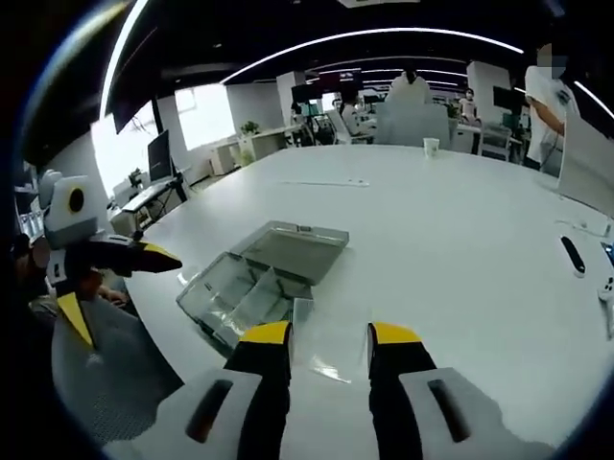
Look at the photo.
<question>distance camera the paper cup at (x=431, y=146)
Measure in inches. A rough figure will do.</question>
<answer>28</answer>
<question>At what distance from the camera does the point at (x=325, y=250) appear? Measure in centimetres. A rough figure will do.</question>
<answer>31</answer>
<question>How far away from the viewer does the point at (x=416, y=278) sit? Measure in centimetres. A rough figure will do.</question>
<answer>25</answer>
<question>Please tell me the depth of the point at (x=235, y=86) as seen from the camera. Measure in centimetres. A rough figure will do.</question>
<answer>422</answer>
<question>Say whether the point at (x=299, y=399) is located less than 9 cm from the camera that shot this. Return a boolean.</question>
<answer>false</answer>
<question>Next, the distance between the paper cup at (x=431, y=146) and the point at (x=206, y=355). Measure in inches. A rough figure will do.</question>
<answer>37</answer>
